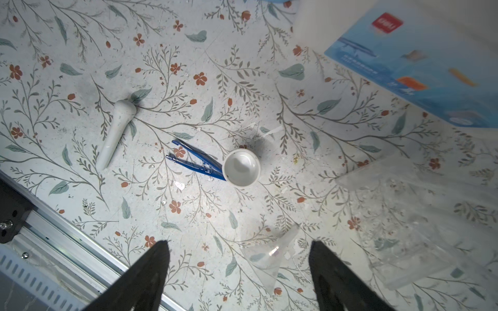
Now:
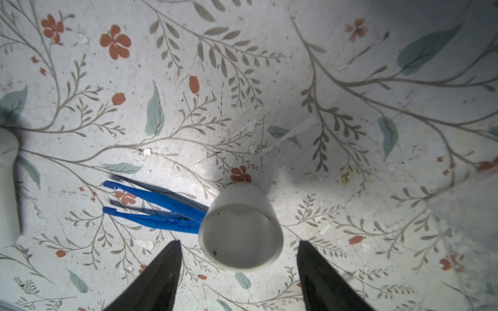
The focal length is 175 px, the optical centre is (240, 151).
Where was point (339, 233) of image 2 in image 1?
[292, 193]
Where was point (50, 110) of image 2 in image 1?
[158, 100]
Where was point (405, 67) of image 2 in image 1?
[320, 111]
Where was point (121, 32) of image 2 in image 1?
[204, 75]
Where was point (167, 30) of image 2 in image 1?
[223, 78]
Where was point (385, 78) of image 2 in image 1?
[312, 114]
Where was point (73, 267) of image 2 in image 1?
[127, 196]
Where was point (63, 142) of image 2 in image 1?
[157, 117]
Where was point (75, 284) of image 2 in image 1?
[123, 210]
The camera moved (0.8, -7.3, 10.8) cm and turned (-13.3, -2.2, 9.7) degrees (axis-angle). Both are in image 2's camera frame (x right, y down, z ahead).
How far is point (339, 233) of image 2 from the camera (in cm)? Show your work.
Match in image 1: (292, 193)
Lens distortion: small, but non-square pixels can throw off triangulation
Depth ≈ 13.4 cm
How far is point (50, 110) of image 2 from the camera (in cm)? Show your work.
Match in image 1: (158, 100)
Lens distortion: small
Without the rotation = (158, 100) rotated by (13.3, 2.2, -9.7) degrees = (148, 69)
Shift in x = 148 - 50 = 98 px
Pixels from centre = 148 - 240 = -92 px
Depth = (focal length * move right - pixels from centre * move ahead) / shift = (175 * 0.8 - (-92) * 10.8) / 98 = (140 - (-993.6)) / 98 = 1133.6 / 98 = 11.6 cm
